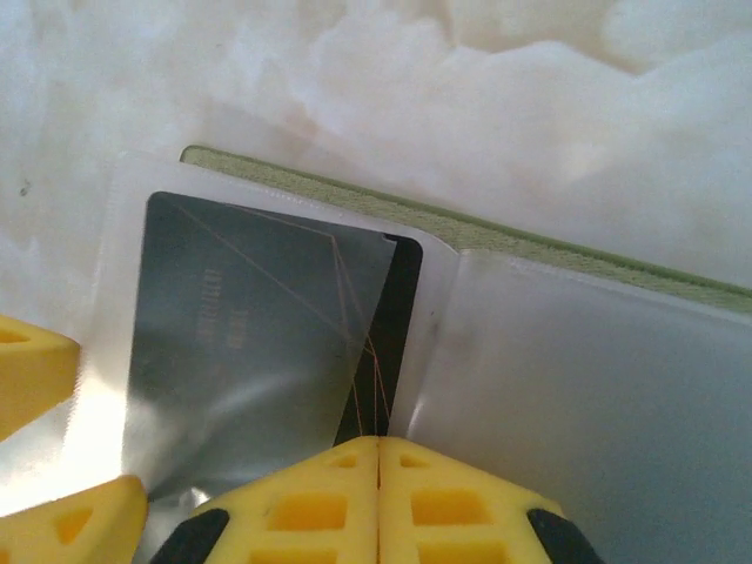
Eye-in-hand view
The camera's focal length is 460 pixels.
the dark card at 247,329 offset left or right of the fingertips:
2.8cm left
forward gap from the gripper tips along the gripper's pointing direction to the dark card at 247,329:
1.7cm
approach-axis distance from fingertips to the card holder at 353,197:
3.1cm
TCP line-up move for the card holder at 353,197:
0.6cm left, then 4.6cm up
